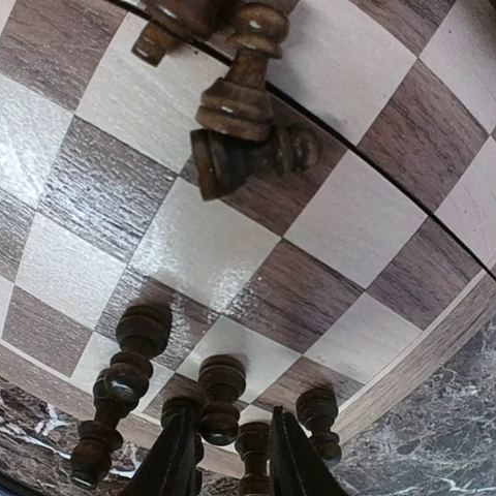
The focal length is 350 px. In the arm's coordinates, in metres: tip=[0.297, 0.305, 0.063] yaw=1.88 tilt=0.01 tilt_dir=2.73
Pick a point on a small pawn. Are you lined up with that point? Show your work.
Small pawn: at (235, 109)
Spot straight below the gripper: (232, 428)
Gap right in the picture ≈ 0.001 m
Gap up in the picture ≈ 0.084 m
Picture right, in the arm's axes = (cos(yaw), sin(yaw)) = (cos(1.88), sin(1.88)) = (-0.304, 0.953)
Picture up, in the arm's axes = (-sin(yaw), cos(yaw)) = (-0.953, -0.304)
Move = gap right * picture right + gap up * picture up = 0.001 * (-0.304, 0.953) + 0.084 * (-0.953, -0.304) = (-0.080, -0.025) m
Target = tip + move = (0.297, 0.305) + (-0.080, -0.025) = (0.217, 0.280) m
Distance to move = sqrt((-0.080)^2 + (-0.025)^2) = 0.084 m
Lined up (within 0.02 m)? 0.084 >= 0.02, so no
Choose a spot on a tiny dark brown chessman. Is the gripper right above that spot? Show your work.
Tiny dark brown chessman: at (221, 372)
Spot straight below the gripper: (232, 428)
Gap right in the picture ≈ -0.003 m
Gap up in the picture ≈ 0.006 m
Picture right, in the arm's axes = (cos(yaw), sin(yaw)) = (cos(1.88), sin(1.88)) = (-0.304, 0.953)
Picture up, in the arm's axes = (-sin(yaw), cos(yaw)) = (-0.953, -0.304)
Move = gap right * picture right + gap up * picture up = -0.003 * (-0.304, 0.953) + 0.006 * (-0.953, -0.304) = (-0.005, -0.005) m
Target = tip + move = (0.297, 0.305) + (-0.005, -0.005) = (0.292, 0.300) m
Distance to move = sqrt((-0.005)^2 + (-0.005)^2) = 0.007 m
Lined up (within 0.02 m)? 0.007 < 0.02, so yes
